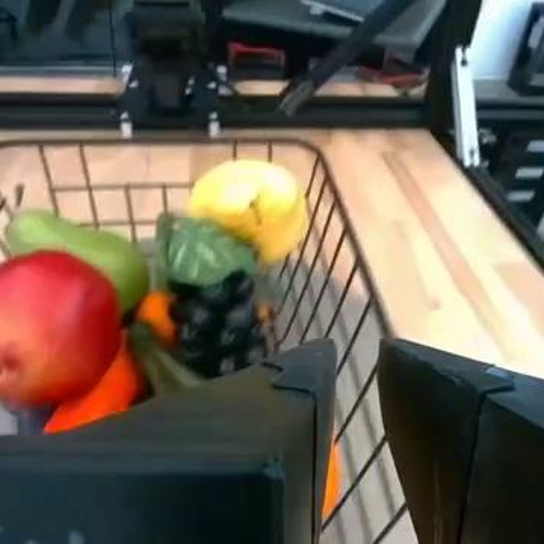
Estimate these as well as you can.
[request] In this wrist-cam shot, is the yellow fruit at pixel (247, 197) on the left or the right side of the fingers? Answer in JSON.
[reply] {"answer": "left"}
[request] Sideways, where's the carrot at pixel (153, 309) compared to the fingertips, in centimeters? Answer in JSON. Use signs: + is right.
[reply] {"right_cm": -10.5}
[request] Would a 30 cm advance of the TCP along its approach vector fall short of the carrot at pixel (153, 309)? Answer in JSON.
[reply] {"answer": false}
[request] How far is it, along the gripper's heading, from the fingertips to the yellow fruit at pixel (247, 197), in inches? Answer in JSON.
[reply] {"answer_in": 7.7}
